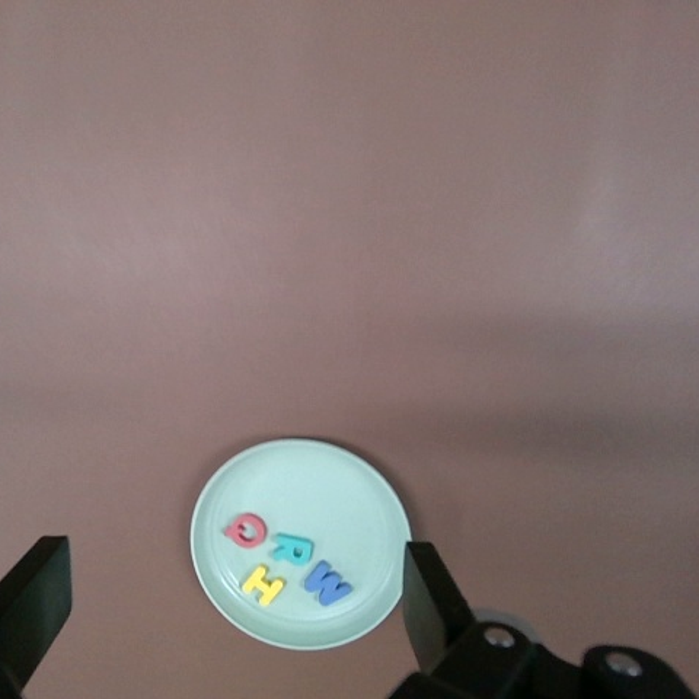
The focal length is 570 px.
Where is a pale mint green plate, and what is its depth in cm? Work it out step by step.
Pixel: (313, 491)
Edge pixels: (282, 646), (314, 441)
Apparent size = √((314 - 282)² + (646 - 441)²) = 207 px
Real size ≈ 19.4 cm
Distance = focal length · real size / apparent size = 570 · 19.4 / 207 = 53.4 cm
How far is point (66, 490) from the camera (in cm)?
55.6
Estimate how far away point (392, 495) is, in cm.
49.1
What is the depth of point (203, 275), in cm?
51.2
